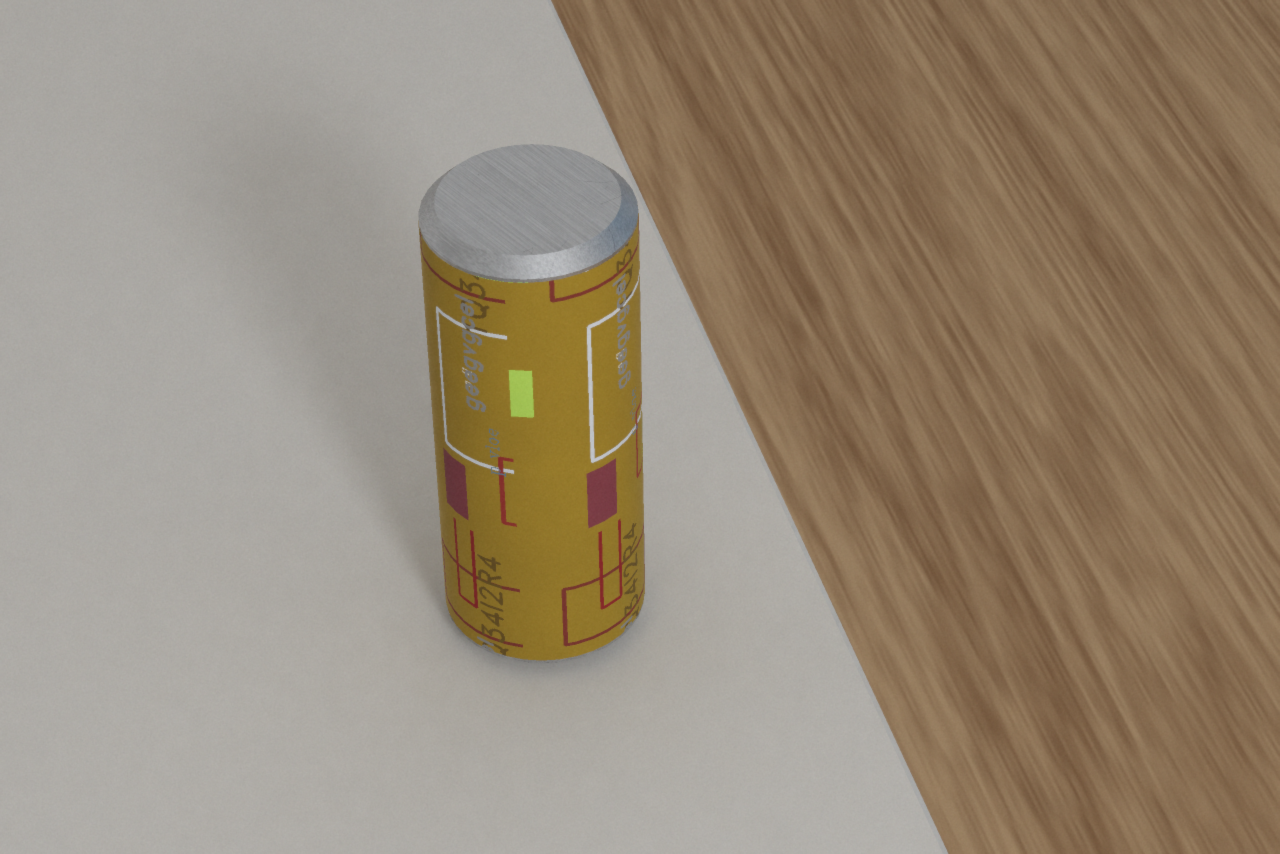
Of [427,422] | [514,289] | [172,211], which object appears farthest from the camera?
[172,211]

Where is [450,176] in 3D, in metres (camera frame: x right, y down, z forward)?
(-0.046, -0.061, 0.768)

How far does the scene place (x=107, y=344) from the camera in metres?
0.934

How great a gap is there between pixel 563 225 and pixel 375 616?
14.5 centimetres

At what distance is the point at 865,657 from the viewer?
67.96 inches

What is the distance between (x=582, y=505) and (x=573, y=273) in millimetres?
73

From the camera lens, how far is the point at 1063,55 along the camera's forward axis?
7.116 ft

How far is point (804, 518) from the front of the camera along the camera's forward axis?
5.948ft

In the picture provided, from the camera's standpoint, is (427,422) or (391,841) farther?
(427,422)

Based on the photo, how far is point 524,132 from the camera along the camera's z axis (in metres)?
1.014

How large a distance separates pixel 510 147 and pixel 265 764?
0.553ft

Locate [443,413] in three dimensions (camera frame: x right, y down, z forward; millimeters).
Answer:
(-49, -3, 786)

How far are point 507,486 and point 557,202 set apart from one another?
0.245ft

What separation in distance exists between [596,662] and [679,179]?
49.43 inches

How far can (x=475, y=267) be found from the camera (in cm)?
74.5

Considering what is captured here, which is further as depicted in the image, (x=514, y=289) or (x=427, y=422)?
(x=427, y=422)

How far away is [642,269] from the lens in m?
0.958

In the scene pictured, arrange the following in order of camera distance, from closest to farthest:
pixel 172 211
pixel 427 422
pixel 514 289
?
pixel 514 289 → pixel 427 422 → pixel 172 211

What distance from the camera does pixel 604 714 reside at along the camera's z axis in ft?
2.676

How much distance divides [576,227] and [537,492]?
0.240 ft

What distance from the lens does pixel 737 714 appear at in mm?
815

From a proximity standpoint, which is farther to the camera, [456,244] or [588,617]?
[588,617]

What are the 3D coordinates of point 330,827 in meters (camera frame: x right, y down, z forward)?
(-0.077, 0.099, 0.787)
